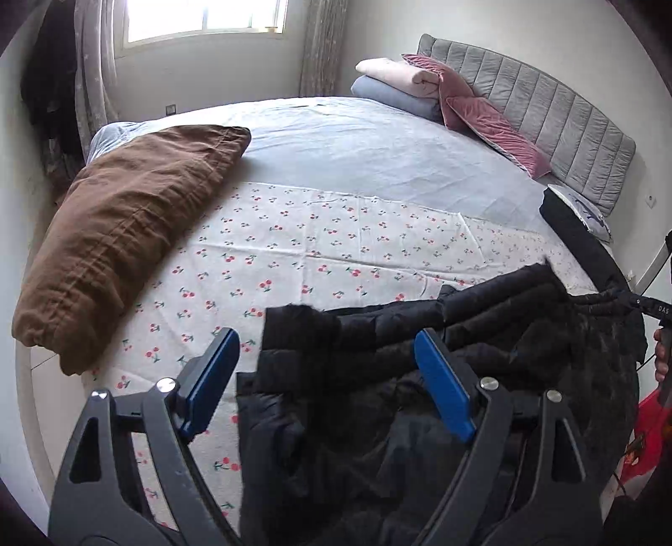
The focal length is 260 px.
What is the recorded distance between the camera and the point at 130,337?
0.605ft

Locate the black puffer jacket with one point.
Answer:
[417,379]

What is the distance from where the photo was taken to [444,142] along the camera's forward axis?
0.917 m

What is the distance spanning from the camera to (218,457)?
136 mm

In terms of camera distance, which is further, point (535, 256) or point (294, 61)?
point (294, 61)

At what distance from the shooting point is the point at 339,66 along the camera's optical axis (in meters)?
1.866

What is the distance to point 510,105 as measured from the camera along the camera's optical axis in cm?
106.8

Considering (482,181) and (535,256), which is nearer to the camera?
(535,256)

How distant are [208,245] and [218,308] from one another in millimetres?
97

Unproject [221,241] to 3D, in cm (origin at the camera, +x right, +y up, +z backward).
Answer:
(-13.2, 3.3, -30.0)

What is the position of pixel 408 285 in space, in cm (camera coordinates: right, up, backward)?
(9.3, -2.1, -29.5)

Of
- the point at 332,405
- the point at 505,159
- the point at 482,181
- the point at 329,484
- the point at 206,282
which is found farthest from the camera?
the point at 505,159

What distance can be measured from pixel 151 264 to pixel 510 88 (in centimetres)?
190.3

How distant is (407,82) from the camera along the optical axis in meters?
1.194

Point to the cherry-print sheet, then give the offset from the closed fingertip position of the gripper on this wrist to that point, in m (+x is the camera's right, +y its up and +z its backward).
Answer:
(294,252), offset (-0.041, 0.054, -0.176)

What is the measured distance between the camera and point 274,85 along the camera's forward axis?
1792mm

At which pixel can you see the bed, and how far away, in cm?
(357, 147), 63.5 cm

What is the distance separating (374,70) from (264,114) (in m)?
1.105

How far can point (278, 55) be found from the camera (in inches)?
63.89

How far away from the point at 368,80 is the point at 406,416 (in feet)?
6.307
